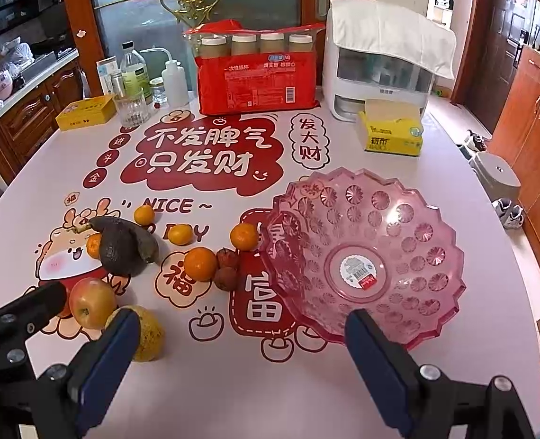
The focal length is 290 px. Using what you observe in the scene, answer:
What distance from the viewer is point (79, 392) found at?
2.38 inches

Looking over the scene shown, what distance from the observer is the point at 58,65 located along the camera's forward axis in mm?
1268

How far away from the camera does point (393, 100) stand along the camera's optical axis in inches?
21.93

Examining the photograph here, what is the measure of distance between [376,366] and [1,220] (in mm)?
728

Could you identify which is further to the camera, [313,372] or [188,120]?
[188,120]

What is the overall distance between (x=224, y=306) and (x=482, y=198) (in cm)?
55.9

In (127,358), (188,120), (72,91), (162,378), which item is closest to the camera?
(127,358)

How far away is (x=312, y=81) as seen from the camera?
63.4 centimetres

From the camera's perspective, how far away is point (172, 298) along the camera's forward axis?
0.354 m

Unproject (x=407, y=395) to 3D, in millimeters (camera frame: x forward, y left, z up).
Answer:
(70, -44, -53)

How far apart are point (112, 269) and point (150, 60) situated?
2.007 ft

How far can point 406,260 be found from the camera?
38.2 centimetres

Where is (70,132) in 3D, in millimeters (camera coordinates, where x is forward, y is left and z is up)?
(661, 566, 260)

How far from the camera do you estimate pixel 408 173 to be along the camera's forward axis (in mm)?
534

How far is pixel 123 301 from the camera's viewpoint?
0.346 meters

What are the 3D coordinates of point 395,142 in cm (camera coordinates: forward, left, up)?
(54.9, -26.3, 16.0)

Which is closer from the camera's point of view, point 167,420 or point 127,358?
point 127,358

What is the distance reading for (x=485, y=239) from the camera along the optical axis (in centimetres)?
42.6

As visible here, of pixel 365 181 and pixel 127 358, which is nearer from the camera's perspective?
pixel 127 358

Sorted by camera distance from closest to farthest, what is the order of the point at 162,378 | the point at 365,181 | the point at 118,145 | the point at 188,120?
the point at 162,378 < the point at 365,181 < the point at 118,145 < the point at 188,120

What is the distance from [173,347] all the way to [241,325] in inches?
3.49

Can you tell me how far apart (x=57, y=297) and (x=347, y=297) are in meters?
0.329

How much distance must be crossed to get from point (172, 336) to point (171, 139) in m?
0.439
